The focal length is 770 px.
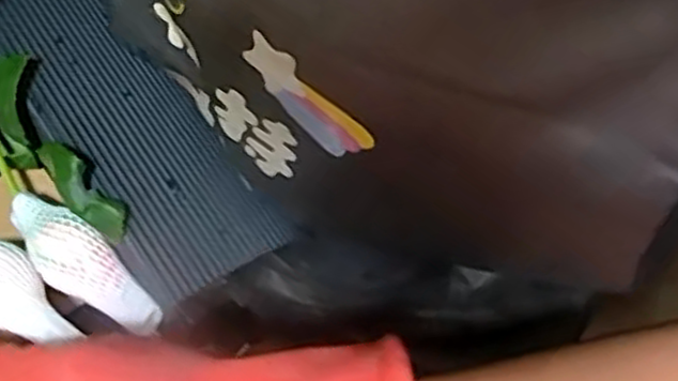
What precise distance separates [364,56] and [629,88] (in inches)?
2.54

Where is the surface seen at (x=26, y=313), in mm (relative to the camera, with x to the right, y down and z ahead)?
(-125, 49, 300)

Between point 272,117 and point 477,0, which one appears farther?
point 272,117

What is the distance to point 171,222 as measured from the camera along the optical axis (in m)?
0.312

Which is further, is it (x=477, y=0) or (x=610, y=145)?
(x=610, y=145)

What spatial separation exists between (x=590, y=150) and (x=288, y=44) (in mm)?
85

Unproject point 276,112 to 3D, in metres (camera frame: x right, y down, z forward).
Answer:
(-0.021, -0.025, 0.251)

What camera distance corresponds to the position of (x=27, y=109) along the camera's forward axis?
1.033ft

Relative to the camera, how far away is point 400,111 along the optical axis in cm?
22.1

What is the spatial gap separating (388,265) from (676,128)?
0.610 feet

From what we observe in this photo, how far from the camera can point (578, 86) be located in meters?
0.193

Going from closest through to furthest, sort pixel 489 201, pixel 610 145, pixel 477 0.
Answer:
pixel 477 0
pixel 610 145
pixel 489 201

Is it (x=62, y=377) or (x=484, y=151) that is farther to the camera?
(x=62, y=377)

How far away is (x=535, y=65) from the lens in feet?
0.631

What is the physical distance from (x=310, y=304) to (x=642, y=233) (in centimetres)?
25.0

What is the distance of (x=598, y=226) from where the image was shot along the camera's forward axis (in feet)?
0.747

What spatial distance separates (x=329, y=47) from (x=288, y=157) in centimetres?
6.5

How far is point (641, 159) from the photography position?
0.204 m

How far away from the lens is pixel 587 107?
0.646ft

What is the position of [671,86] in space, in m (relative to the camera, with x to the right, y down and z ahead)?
(0.073, -0.024, 0.183)

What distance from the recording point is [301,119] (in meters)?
0.244

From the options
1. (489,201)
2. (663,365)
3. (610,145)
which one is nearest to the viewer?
(610,145)

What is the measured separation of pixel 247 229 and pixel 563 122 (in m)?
0.154
